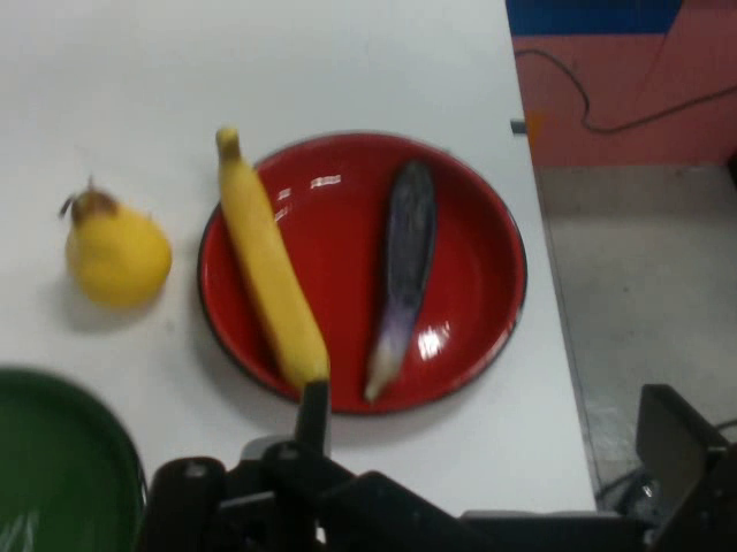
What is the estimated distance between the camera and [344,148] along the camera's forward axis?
0.577 meters

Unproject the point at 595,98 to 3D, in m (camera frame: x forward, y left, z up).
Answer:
(1.315, -0.424, 0.332)

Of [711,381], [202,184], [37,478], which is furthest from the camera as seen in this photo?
[711,381]

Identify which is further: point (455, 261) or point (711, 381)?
point (711, 381)

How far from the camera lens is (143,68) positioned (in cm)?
65.2

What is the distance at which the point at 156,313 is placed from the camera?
1.726 feet

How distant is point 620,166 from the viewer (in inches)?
57.63

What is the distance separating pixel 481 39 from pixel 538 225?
0.224 metres

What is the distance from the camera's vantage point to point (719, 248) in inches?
53.65

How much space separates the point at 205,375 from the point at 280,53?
0.332 metres

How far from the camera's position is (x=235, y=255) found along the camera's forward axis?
52.3 cm

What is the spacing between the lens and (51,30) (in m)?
0.674

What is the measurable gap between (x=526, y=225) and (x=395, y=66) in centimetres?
21.1

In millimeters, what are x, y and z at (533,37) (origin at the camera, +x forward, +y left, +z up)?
(1188, -278, 404)

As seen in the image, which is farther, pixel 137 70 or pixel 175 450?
pixel 137 70

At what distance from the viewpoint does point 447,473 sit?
0.459 meters

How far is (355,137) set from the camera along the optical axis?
577 mm

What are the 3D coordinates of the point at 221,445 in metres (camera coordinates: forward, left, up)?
(0.464, 0.098, -0.114)

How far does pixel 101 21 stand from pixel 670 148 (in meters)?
1.158

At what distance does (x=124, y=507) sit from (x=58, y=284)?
18.7 centimetres

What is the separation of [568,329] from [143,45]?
88.9 cm

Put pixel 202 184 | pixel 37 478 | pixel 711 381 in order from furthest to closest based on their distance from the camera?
pixel 711 381 > pixel 202 184 > pixel 37 478
